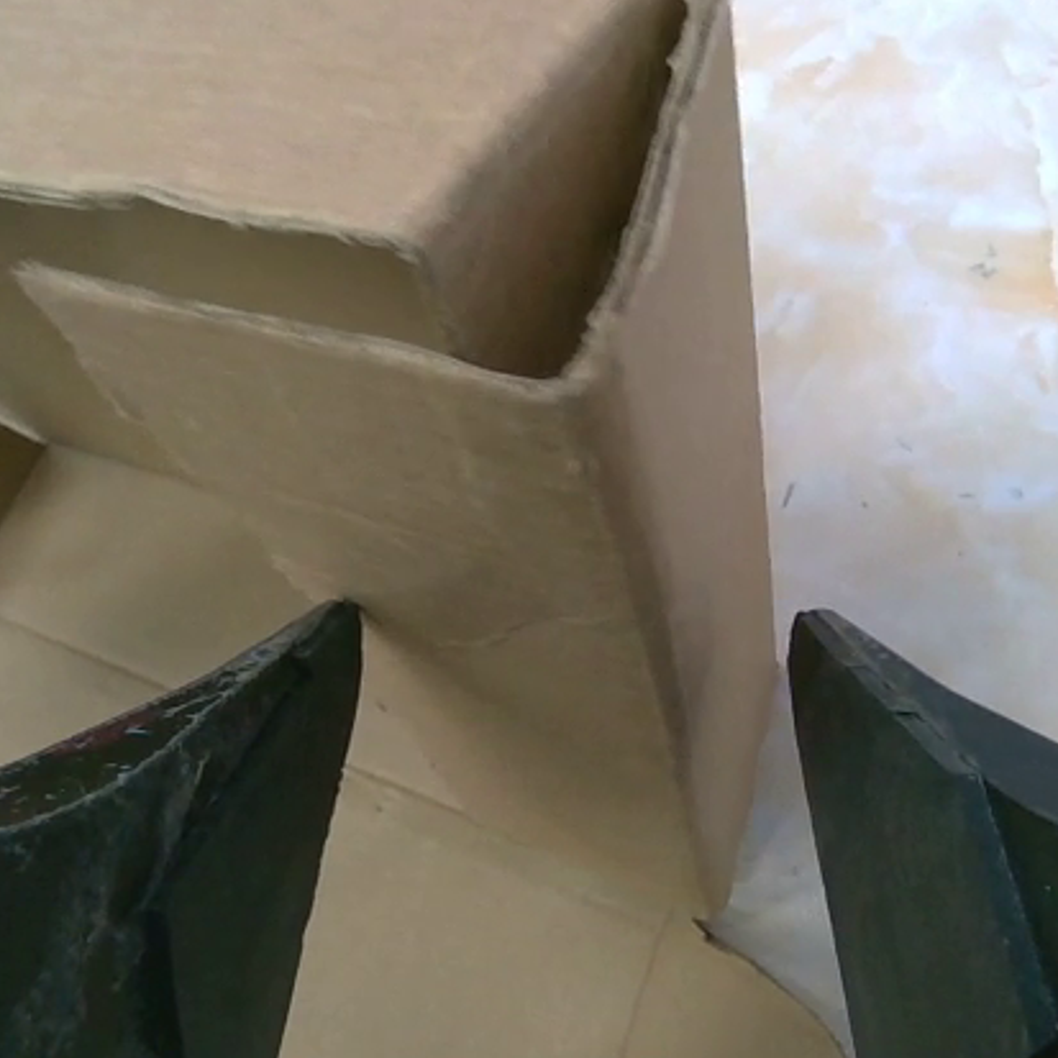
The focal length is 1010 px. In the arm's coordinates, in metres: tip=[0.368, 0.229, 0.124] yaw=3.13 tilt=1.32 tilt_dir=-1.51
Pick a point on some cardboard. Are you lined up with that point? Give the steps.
Cardboard: at (324, 221)
Spot straight below the gripper: (564, 641)
Offset right in the image ≈ 0.004 m
Offset up in the image ≈ 0.007 m
Image right, in the arm's axes = (cos(yaw), sin(yaw)) = (cos(3.13), sin(3.13)) = (-1.000, 0.012)
Image up, in the arm's axes = (-sin(yaw), cos(yaw)) = (-0.012, -1.000)
Move = offset right × image right + offset up × image up = 0.004 × (-1.000, 0.012) + 0.007 × (-0.012, -1.000) = (-0.004, -0.007) m
Goal = tip + move = (0.368, 0.229) + (-0.004, -0.007) = (0.364, 0.222) m
Distance to move = √((-0.004)² + (-0.007)²) = 0.008 m
Lined up (within 0.02 m)? 0.008 < 0.02, so yes
